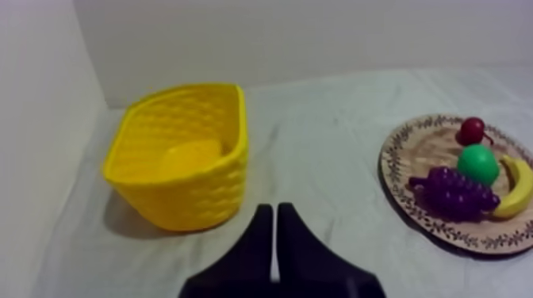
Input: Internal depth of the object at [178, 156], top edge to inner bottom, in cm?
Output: Around 11.4 centimetres
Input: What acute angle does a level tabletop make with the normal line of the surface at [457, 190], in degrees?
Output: Around 65 degrees
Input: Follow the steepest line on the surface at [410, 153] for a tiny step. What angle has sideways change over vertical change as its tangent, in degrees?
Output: Around 82 degrees
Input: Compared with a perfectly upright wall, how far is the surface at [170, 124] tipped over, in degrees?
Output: Around 8 degrees
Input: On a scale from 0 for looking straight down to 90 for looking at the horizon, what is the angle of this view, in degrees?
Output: Around 52 degrees
